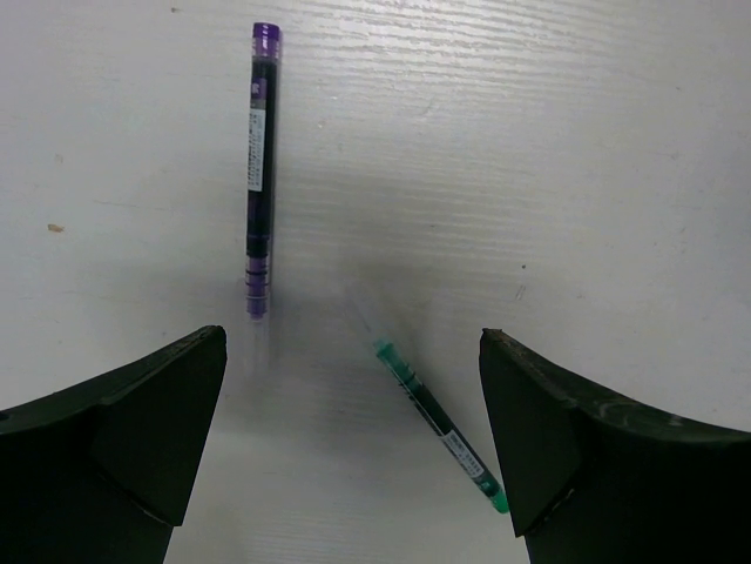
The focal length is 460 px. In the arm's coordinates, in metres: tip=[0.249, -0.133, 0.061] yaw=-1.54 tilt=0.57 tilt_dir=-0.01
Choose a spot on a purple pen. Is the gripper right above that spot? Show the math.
Purple pen: at (266, 35)
Going straight down, the gripper lands at: (352, 289)
Error right in the image ≈ -0.028 m
Error up in the image ≈ 0.096 m
Image right, in the arm's axes = (cos(yaw), sin(yaw)) = (cos(-1.54), sin(-1.54)) = (0.031, -1.000)
Image up, in the arm's axes = (-sin(yaw), cos(yaw)) = (1.000, 0.031)
Move = error right × image right + error up × image up = -0.028 × (0.031, -1.000) + 0.096 × (1.000, 0.031) = (0.095, 0.031) m
Target = tip + move = (0.249, -0.133) + (0.095, 0.031) = (0.344, -0.102) m
Distance to move = √(0.095² + 0.031²) = 0.100 m
Lined up (within 0.02 m)? 0.100 ≥ 0.02, so no
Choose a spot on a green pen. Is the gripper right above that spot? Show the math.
Green pen: at (364, 316)
Going straight down, the gripper lands at: (352, 289)
Error right in the image ≈ 0.006 m
Error up in the image ≈ -0.013 m
Image right, in the arm's axes = (cos(yaw), sin(yaw)) = (cos(-1.54), sin(-1.54)) = (0.031, -1.000)
Image up, in the arm's axes = (-sin(yaw), cos(yaw)) = (1.000, 0.031)
Move = error right × image right + error up × image up = 0.006 × (0.031, -1.000) + (-0.013) × (1.000, 0.031) = (-0.013, -0.006) m
Target = tip + move = (0.249, -0.133) + (-0.013, -0.006) = (0.236, -0.139) m
Distance to move = √((-0.013)² + (-0.006)²) = 0.014 m
Lined up (within 0.02 m)? 0.014 < 0.02, so yes
